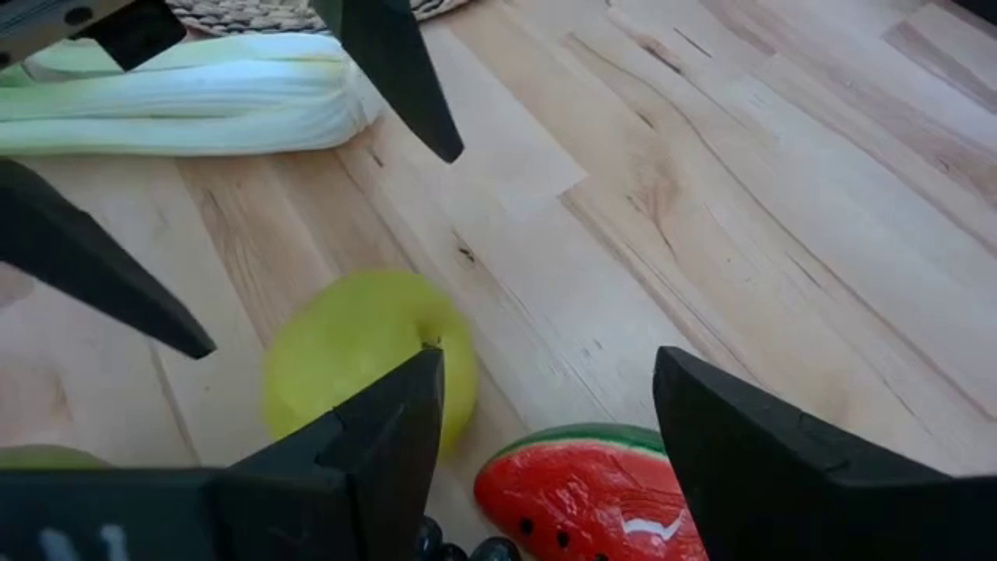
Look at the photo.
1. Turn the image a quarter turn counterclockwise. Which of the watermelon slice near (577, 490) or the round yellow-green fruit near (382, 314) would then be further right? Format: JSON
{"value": "the watermelon slice"}
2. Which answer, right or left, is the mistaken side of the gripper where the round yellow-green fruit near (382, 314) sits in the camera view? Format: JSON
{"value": "right"}
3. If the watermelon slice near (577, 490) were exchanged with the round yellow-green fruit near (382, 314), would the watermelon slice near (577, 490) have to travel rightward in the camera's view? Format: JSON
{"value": "no"}
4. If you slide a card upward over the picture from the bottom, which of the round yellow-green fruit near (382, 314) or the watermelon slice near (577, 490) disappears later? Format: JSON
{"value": "the round yellow-green fruit"}
